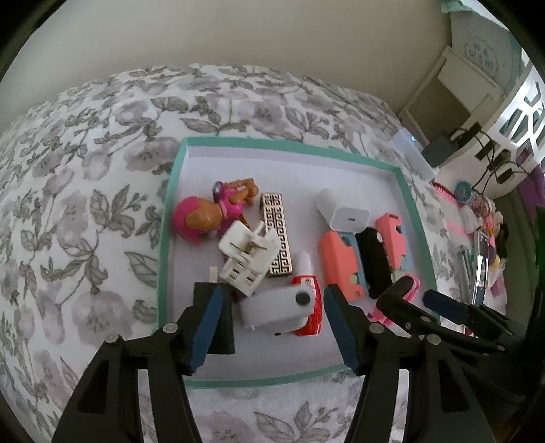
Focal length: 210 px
What's the distance to the surface at (414, 281) from the camera position? No need to be exact.
Answer: approx. 16 cm
Can you tell me whether the surface at (419, 253) or the surface at (318, 327) is closer to the camera?
Answer: the surface at (318, 327)
Where along the depth axis is the surface at (238, 270), counting from the camera? No need to be exact.
Answer: approx. 13 cm
Along the viewing direction, how far away is the surface at (116, 266)? No need to be exact.
Answer: approx. 16 cm
